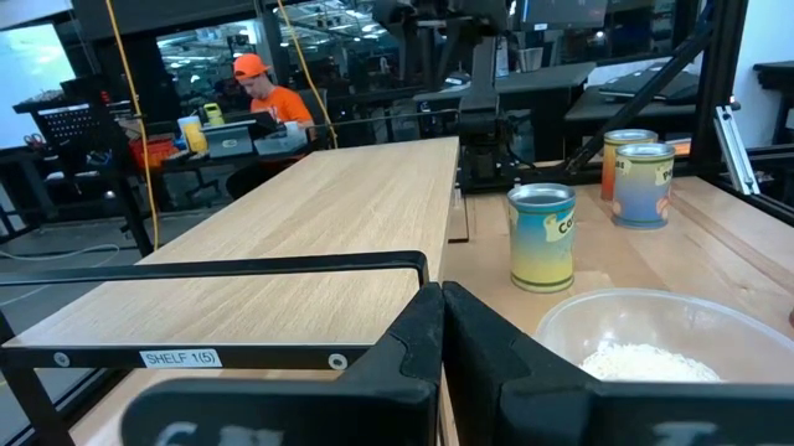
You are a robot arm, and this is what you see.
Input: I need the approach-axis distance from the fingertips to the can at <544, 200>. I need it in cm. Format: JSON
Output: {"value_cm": 29.0}
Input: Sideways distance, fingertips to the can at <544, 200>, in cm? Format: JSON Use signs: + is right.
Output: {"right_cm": 13.2}
